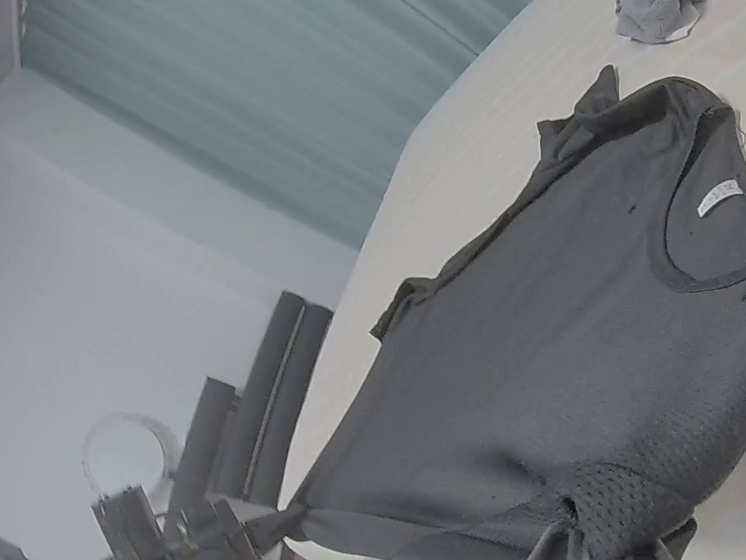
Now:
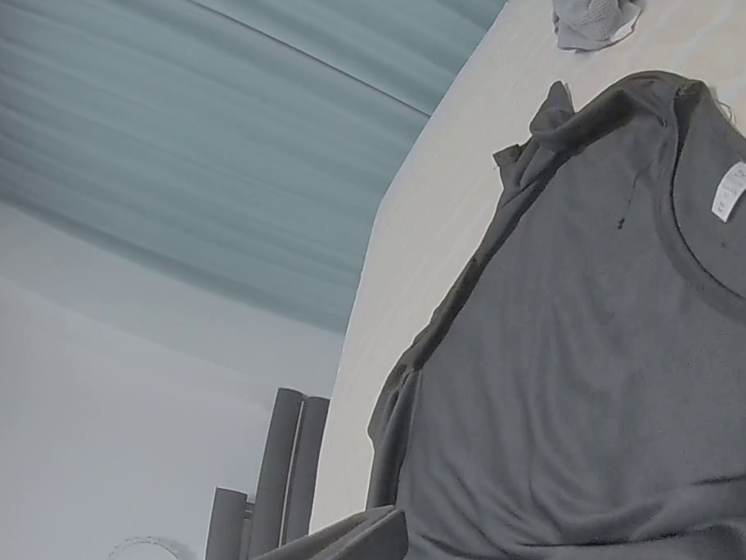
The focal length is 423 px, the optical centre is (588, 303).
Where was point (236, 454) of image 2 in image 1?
[231, 346]
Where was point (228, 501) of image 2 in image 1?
[216, 391]
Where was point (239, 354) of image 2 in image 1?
[249, 251]
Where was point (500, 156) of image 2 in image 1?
[542, 126]
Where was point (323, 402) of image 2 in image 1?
[326, 312]
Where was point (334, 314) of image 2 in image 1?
[350, 229]
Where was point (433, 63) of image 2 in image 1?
[490, 3]
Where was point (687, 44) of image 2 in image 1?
[732, 66]
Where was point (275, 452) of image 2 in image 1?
[269, 351]
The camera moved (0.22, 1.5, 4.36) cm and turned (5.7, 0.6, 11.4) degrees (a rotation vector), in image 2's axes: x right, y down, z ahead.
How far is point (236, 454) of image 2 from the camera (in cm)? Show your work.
Match in image 1: (231, 346)
Lens distortion: too large to triangulate
Depth by eye: about 193.4 cm
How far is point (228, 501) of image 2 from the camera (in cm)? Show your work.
Match in image 1: (216, 391)
Lens distortion: too large to triangulate
Depth by eye: about 158.3 cm
